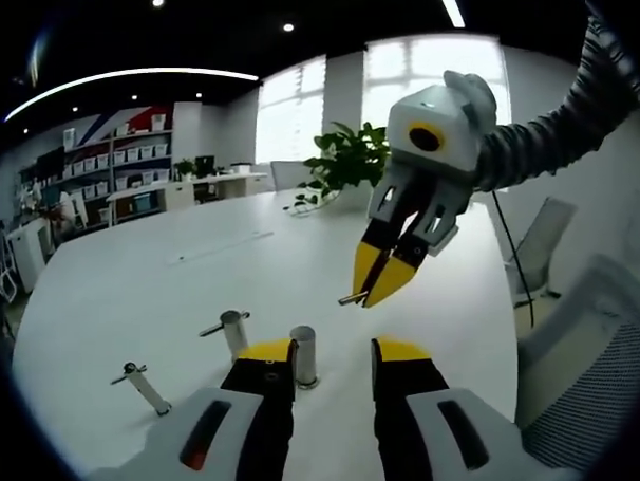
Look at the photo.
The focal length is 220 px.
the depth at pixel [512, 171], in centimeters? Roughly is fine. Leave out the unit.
16
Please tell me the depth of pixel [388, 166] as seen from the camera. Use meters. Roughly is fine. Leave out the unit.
0.19
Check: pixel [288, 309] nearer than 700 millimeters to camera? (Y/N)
Y
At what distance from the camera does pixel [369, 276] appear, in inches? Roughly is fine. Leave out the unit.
7
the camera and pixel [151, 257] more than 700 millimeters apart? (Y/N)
N
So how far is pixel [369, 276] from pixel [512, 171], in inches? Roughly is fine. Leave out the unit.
7
